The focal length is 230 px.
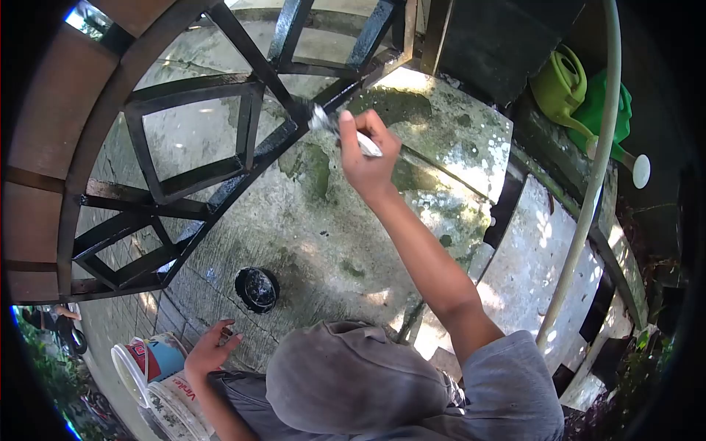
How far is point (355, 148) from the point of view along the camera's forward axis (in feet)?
0.796

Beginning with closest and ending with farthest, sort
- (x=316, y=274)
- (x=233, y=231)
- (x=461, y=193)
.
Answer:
(x=461, y=193), (x=316, y=274), (x=233, y=231)

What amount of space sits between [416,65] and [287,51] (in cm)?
37.2

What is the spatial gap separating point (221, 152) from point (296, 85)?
33.5 cm

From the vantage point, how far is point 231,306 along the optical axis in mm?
682

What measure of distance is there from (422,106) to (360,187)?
12.81 inches

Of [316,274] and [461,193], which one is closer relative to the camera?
[461,193]

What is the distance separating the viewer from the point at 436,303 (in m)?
0.303

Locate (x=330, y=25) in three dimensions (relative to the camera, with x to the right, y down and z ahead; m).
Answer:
(-0.066, -0.655, 0.549)

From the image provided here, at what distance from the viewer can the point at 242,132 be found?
319mm

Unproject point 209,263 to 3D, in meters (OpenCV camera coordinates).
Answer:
(-0.505, 0.155, 0.692)

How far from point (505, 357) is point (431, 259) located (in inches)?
6.51

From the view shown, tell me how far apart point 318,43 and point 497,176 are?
0.609 metres

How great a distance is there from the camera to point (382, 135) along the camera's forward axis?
0.237 m

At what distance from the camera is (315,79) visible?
20.02 inches

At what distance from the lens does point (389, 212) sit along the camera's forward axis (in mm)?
300

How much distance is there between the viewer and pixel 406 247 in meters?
0.303

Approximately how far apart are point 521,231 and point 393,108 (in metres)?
0.509

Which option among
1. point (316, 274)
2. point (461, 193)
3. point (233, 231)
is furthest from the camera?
point (233, 231)

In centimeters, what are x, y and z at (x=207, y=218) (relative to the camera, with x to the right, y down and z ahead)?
(-30.1, -0.4, 41.2)

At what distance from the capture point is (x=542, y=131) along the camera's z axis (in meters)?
0.431

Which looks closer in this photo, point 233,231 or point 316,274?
point 316,274
